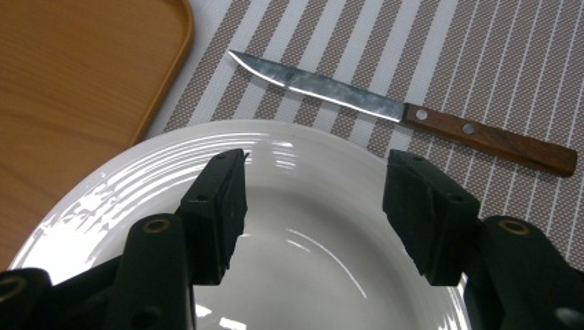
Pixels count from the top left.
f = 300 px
approx. length of the riveted wooden handle (centimetres): 9.6
viewer distance to the riveted wooden handle (centimetres): 16.4
width of the riveted wooden handle (centimetres): 1.4
